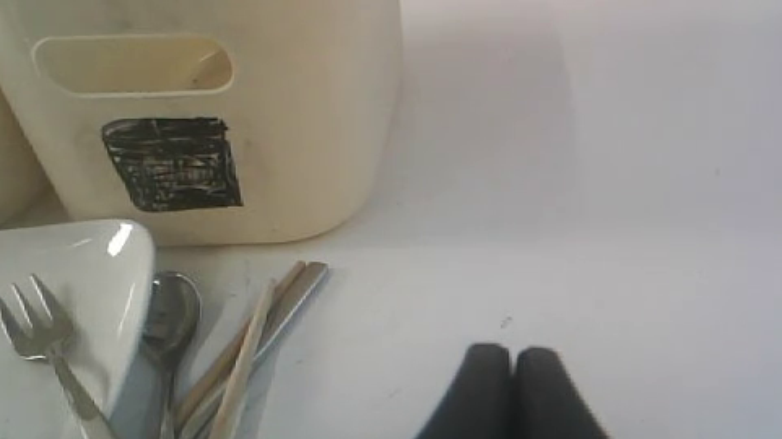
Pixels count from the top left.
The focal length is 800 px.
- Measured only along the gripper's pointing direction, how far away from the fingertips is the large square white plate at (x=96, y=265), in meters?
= 0.219
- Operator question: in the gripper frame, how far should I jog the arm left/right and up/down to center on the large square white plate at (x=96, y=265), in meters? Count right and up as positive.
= -0.178, -0.084
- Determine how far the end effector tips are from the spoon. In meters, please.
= 0.272
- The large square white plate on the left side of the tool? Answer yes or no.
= Yes
